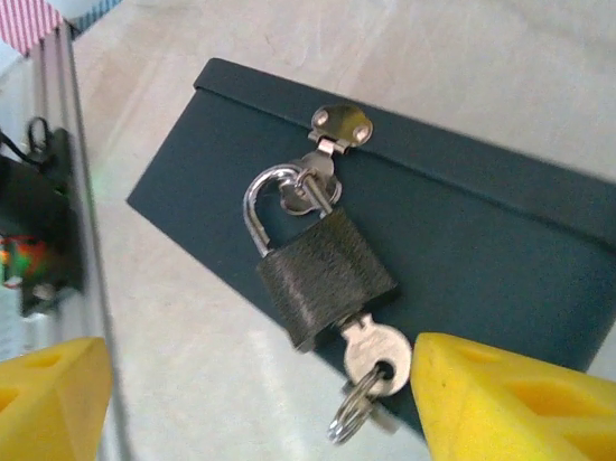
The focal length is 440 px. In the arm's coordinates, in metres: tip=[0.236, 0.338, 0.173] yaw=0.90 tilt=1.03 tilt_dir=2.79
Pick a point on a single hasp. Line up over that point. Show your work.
Single hasp: at (339, 128)
Spot straight below the gripper: (319, 376)
Gap right in the picture ≈ 0.016 m
Gap up in the picture ≈ 0.075 m
Picture right, in the arm's axes = (cos(yaw), sin(yaw)) = (cos(0.90), sin(0.90)) = (0.622, 0.783)
Picture up, in the arm's axes = (-sin(yaw), cos(yaw)) = (-0.783, 0.622)
Move = gap right × picture right + gap up × picture up = 0.016 × (0.622, 0.783) + 0.075 × (-0.783, 0.622) = (-0.049, 0.059) m
Goal = tip + move = (0.236, 0.338) + (-0.049, 0.059) = (0.187, 0.397) m
Length of the move = √((-0.049)² + 0.059²) = 0.077 m
Lined up before moving (within 0.02 m)? 0.077 ≥ 0.02, so no
